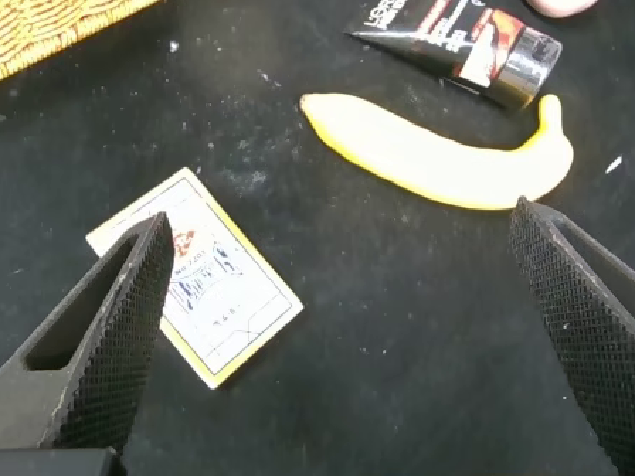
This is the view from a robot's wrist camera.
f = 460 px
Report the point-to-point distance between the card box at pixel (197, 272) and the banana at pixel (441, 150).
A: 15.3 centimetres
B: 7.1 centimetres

A: 15.3 centimetres

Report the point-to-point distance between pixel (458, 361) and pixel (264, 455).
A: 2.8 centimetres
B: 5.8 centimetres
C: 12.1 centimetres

C: 12.1 centimetres

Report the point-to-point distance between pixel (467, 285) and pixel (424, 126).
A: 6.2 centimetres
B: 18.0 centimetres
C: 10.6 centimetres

C: 10.6 centimetres

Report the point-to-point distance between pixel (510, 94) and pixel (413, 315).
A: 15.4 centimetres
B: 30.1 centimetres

A: 15.4 centimetres

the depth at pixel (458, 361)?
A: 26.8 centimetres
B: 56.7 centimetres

A: 26.8 centimetres

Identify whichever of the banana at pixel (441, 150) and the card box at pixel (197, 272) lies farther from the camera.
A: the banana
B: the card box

A: the banana

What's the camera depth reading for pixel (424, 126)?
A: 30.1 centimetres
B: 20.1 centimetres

A: 30.1 centimetres

